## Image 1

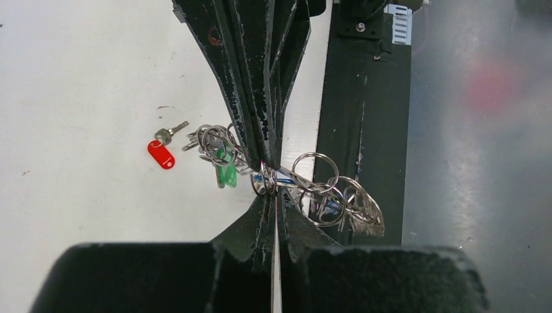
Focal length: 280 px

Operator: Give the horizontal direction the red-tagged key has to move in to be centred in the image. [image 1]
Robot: Right.
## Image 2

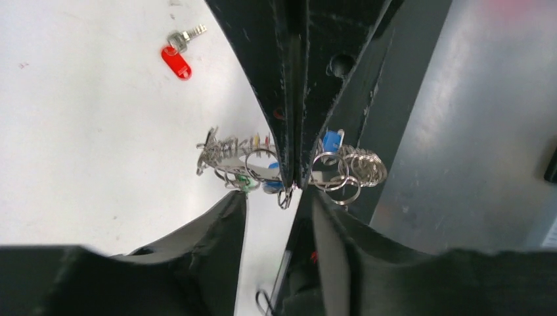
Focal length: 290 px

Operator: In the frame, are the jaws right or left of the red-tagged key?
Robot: Right.
